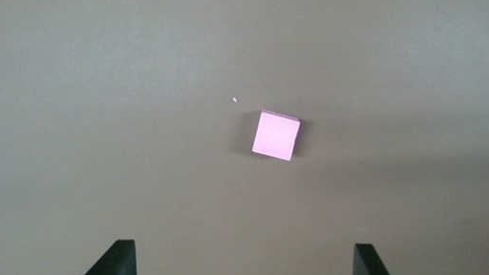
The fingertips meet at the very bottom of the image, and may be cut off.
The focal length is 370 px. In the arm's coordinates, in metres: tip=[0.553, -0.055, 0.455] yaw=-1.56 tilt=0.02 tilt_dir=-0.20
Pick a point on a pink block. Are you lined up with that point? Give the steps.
Pink block: at (276, 136)
Spot straight below the gripper: (261, 145)
Gap right in the image ≈ 0.023 m
Gap up in the image ≈ 0.014 m
Image right, in the arm's axes = (cos(yaw), sin(yaw)) = (cos(-1.56), sin(-1.56)) = (0.011, -1.000)
Image up, in the arm's axes = (-sin(yaw), cos(yaw)) = (1.000, 0.011)
Move = gap right × image right + gap up × image up = 0.023 × (0.011, -1.000) + 0.014 × (1.000, 0.011) = (0.014, -0.023) m
Target = tip + move = (0.553, -0.055) + (0.014, -0.023) = (0.567, -0.078) m
Length of the move = √(0.014² + (-0.023)²) = 0.027 m
Lined up (within 0.02 m)? 0.027 ≥ 0.02, so no
